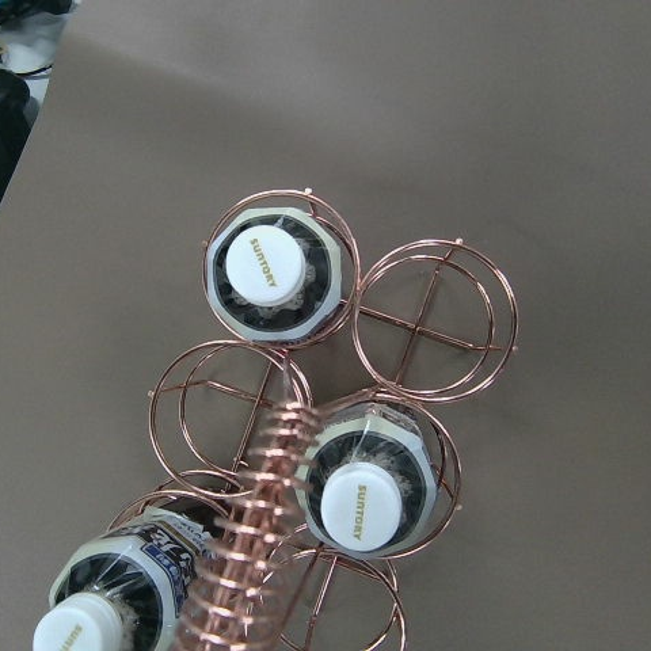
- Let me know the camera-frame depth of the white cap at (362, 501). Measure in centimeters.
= 24.8
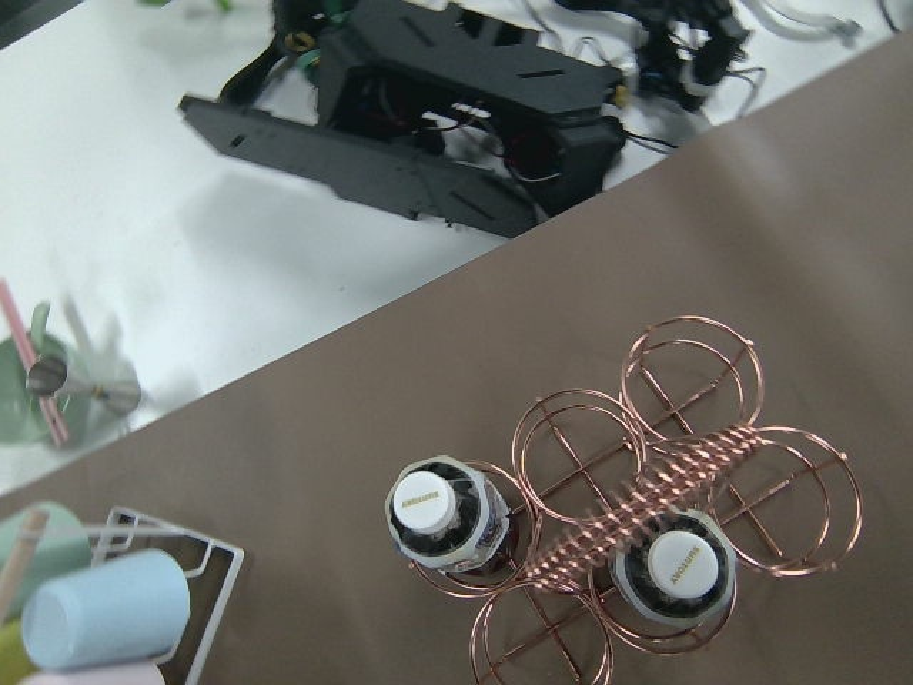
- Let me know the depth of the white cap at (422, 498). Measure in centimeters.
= 33.7
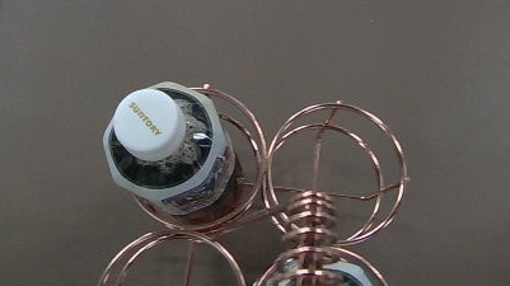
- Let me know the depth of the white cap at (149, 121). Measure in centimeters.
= 31.4
